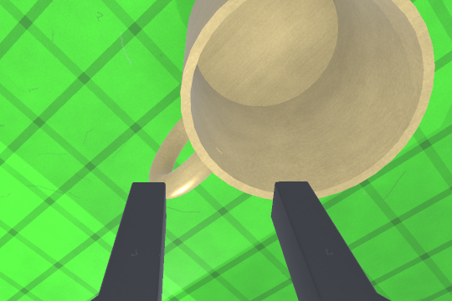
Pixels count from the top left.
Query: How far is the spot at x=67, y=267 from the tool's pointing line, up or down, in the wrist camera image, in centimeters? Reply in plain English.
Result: The vertical component of the spot at x=67, y=267's offset from the gripper axis, in the wrist image, is 13.1 cm down.
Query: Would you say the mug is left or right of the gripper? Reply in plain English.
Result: To bring the tool in line with the mug, nudge it right.
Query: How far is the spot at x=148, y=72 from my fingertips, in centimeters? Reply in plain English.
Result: From the end effector fingertips to the spot at x=148, y=72 it is 11.2 cm.
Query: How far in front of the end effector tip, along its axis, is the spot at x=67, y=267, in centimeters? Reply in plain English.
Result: To be level with the spot at x=67, y=267, the gripper must still advance 11.2 cm.
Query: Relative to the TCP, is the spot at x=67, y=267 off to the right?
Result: Nope
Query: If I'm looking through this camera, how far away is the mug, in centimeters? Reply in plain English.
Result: In camera coordinates, the mug has a depth of 20.1 cm.
